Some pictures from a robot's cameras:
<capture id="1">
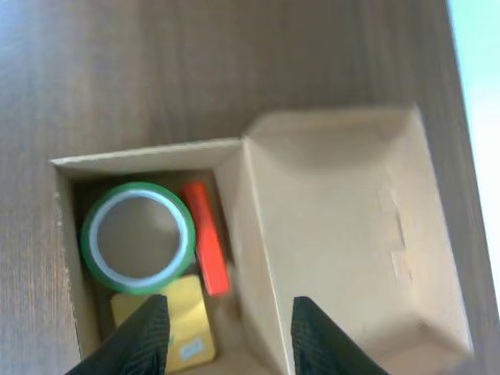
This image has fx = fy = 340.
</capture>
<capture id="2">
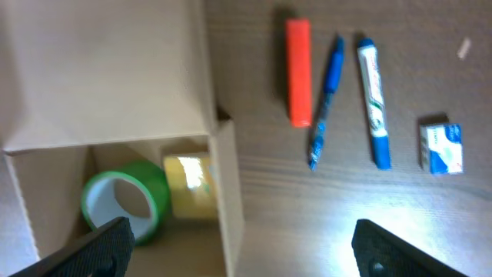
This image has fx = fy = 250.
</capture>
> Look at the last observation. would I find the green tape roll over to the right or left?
left
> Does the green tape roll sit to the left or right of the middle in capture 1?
left
